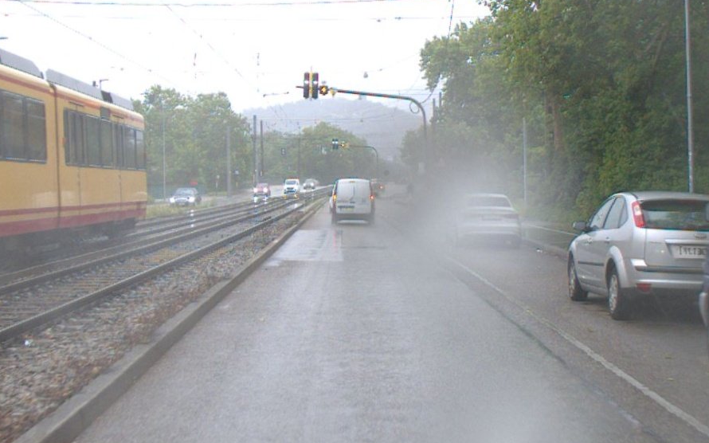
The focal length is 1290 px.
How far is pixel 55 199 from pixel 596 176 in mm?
25273

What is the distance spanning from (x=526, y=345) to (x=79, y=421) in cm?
578

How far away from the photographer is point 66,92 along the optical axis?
2727 cm

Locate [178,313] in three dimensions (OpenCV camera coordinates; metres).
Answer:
(-1.91, 0.95, 14.02)

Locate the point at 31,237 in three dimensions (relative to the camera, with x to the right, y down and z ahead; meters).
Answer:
(-6.33, 0.29, 25.38)

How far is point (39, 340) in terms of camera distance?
12672 millimetres

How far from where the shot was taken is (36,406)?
8.43m

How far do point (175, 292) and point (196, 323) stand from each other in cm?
351

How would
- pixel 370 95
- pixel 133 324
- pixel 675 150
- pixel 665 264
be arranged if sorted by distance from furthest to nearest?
pixel 370 95
pixel 675 150
pixel 665 264
pixel 133 324

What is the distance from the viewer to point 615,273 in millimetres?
15414

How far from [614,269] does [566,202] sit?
1358 inches

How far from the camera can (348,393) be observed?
9.69 meters

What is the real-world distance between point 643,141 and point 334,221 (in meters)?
15.0

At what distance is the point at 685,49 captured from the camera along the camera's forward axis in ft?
134

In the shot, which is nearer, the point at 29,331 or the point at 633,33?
the point at 29,331

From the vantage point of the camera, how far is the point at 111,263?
25207mm

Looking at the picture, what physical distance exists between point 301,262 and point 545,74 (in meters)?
24.9

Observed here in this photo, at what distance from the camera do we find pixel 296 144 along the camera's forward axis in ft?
193

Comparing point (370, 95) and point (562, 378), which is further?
point (370, 95)

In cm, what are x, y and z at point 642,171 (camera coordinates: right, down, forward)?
(877, -146, 3904)

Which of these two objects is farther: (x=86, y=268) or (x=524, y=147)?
(x=524, y=147)

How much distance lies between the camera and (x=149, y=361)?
10706mm

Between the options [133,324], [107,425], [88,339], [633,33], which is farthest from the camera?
[633,33]
